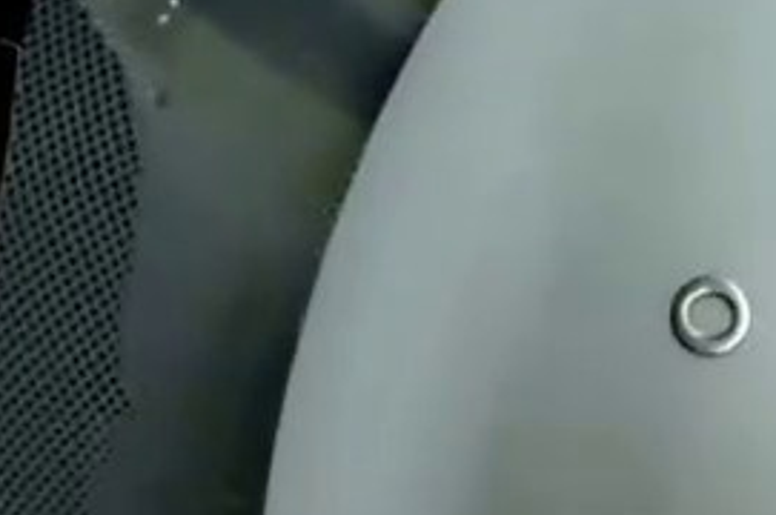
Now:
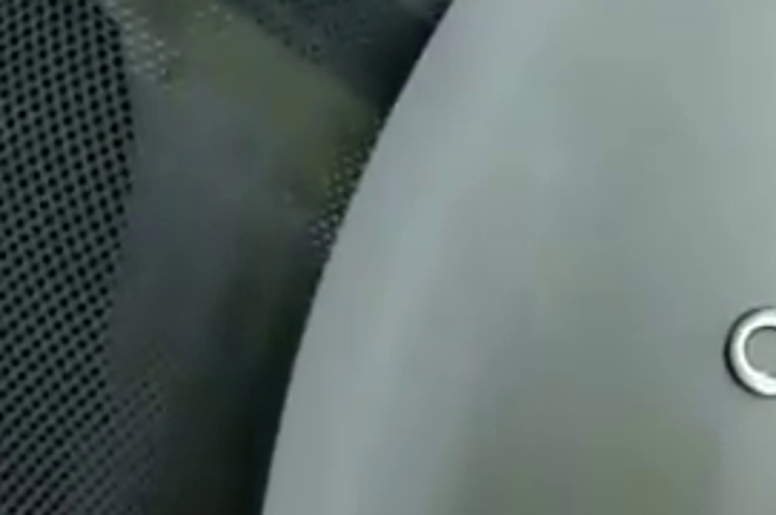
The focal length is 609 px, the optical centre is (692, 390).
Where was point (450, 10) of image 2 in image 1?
[427, 27]
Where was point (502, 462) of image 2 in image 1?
[481, 429]
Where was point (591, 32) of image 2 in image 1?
[550, 45]
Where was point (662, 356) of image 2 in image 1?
[619, 329]
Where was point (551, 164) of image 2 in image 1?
[517, 165]
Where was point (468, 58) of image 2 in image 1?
[441, 74]
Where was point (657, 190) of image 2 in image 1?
[611, 183]
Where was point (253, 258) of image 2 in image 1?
[254, 263]
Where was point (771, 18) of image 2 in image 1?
[713, 22]
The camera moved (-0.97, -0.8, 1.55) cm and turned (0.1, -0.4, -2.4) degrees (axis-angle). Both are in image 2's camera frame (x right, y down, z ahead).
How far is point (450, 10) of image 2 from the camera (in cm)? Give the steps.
In image 1: (427, 27)
Lens distortion: too large to triangulate
Depth by eye ≈ 14.6 cm
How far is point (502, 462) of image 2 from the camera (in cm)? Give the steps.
In image 1: (481, 429)
Lens distortion: too large to triangulate
Depth by eye ≈ 12.9 cm
